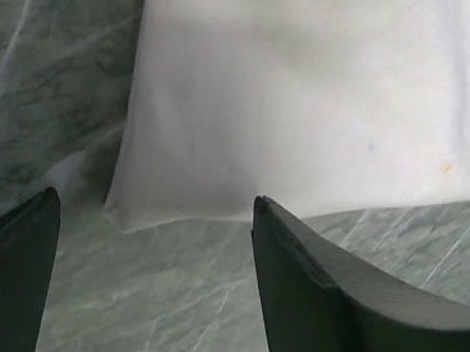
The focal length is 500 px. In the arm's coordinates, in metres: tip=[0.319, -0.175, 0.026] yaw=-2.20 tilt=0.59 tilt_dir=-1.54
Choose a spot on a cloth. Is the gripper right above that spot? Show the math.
Cloth: at (362, 41)
Going straight down, the gripper lands at: (154, 205)
Error right in the picture ≈ 0.065 m
Error up in the picture ≈ 0.043 m
Picture right, in the arm's axes = (cos(yaw), sin(yaw)) = (cos(-2.20), sin(-2.20)) = (-0.589, -0.808)
Picture up, in the arm's axes = (-sin(yaw), cos(yaw)) = (0.808, -0.589)
Move = error right * picture right + error up * picture up = 0.065 * (-0.589, -0.808) + 0.043 * (0.808, -0.589) = (-0.004, -0.078) m
New position = tip + move = (0.319, -0.175) + (-0.004, -0.078) = (0.315, -0.253) m
Distance to move = sqrt((-0.004)^2 + (-0.078)^2) = 0.078 m
Lined up (within 0.02 m)? 0.078 >= 0.02, so no
